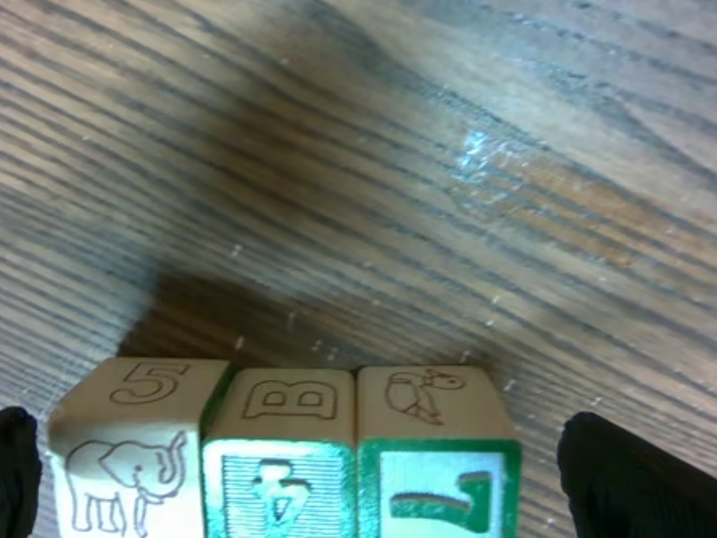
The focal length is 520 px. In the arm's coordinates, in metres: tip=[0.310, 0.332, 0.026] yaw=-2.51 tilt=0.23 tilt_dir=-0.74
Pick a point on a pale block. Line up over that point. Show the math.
Pale block: at (128, 419)
Spot straight below the gripper: (310, 431)
Offset right in the picture ≈ -0.034 m
Offset up in the picture ≈ 0.003 m
Picture right, in the arm's axes = (cos(yaw), sin(yaw)) = (cos(-2.51), sin(-2.51)) = (-0.807, -0.590)
Picture up, in the arm's axes = (-sin(yaw), cos(yaw)) = (0.590, -0.807)
Move = offset right × picture right + offset up × picture up = -0.034 × (-0.807, -0.590) + 0.003 × (0.590, -0.807) = (0.029, 0.018) m
New position = tip + move = (0.310, 0.332) + (0.029, 0.018) = (0.339, 0.350) m
Length of the move = √(0.029² + 0.018²) = 0.034 m
Lined up to begin with (within 0.02 m)? 0.034 ≥ 0.02, so no
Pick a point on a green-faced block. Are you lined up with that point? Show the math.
Green-faced block: at (439, 446)
Spot straight below the gripper: (310, 431)
Offset right in the picture ≈ 0.023 m
Offset up in the picture ≈ -0.001 m
Picture right, in the arm's axes = (cos(yaw), sin(yaw)) = (cos(-2.51), sin(-2.51)) = (-0.807, -0.590)
Picture up, in the arm's axes = (-sin(yaw), cos(yaw)) = (0.590, -0.807)
Move = offset right × picture right + offset up × picture up = 0.023 × (-0.807, -0.590) + (-0.001) × (0.590, -0.807) = (-0.019, -0.013) m
New position = tip + move = (0.310, 0.332) + (-0.019, -0.013) = (0.291, 0.319) m
Length of the move = √((-0.019)² + (-0.013)²) = 0.023 m
Lined up (within 0.02 m)? 0.023 ≥ 0.02, so no
